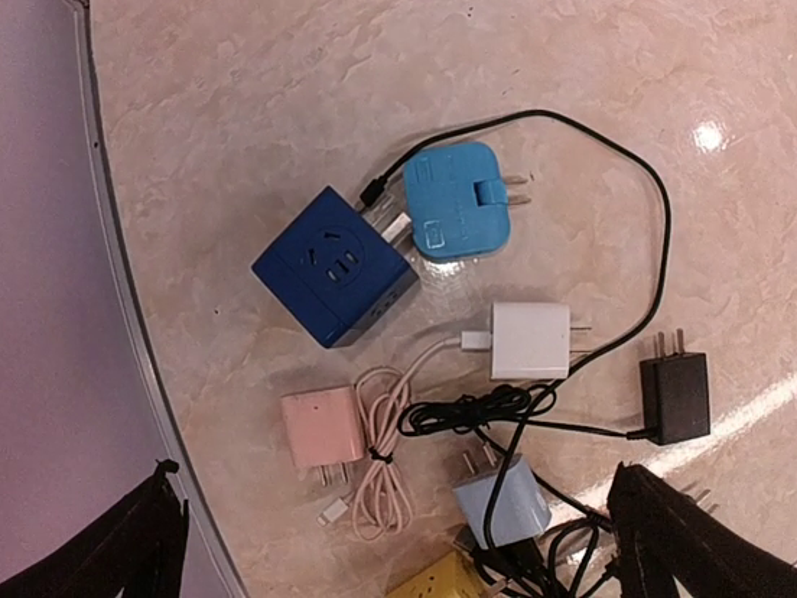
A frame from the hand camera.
Relative to the gripper in the camera image, which side does the white charger near 529,337 occupy, right or left?
Right.

Does dragging the black plug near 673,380 rightward take it away from the middle of the image?
Yes.

Within the frame, could more equal-width items be lined up side by side to the right of the black plug than to its left?
No.

Would the white charger near 529,337 be in the half of this photo touching the neighbouring image if the neighbour went on the left?
No.

